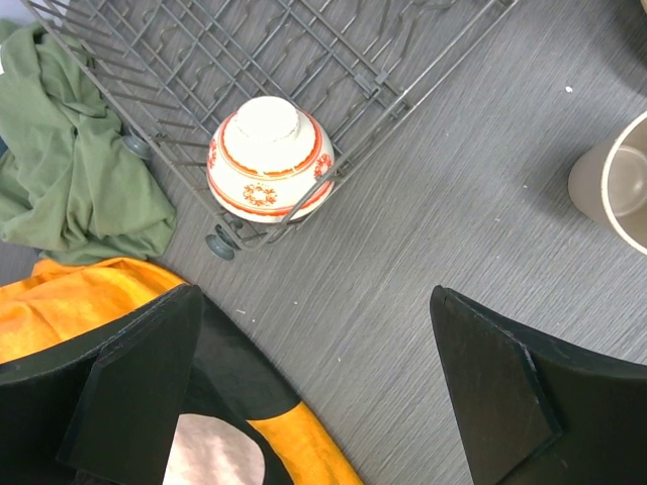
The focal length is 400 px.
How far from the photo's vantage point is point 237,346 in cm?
42.3

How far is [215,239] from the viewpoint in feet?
1.066

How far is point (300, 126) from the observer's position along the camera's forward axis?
0.306 meters

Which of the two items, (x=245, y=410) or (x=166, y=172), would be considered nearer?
(x=245, y=410)

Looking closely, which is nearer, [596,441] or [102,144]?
[596,441]

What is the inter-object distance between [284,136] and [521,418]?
0.253 metres

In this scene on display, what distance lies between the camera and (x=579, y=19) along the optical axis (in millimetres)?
302

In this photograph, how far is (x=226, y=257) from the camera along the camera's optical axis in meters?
0.329

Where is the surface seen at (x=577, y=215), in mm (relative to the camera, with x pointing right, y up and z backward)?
(206, 24, -320)

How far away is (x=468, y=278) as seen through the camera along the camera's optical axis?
0.354 m

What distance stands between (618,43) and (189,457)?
48.4cm

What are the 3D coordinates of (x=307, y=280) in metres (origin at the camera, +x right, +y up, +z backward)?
(-0.017, -0.036, -0.405)

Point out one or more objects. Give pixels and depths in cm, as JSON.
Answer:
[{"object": "small red-orange bowl", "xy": [269, 156], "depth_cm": 29.8}]

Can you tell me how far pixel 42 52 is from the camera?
16.60 inches

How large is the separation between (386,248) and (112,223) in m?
0.292

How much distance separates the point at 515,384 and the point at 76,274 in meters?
0.461

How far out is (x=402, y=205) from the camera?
1.196ft
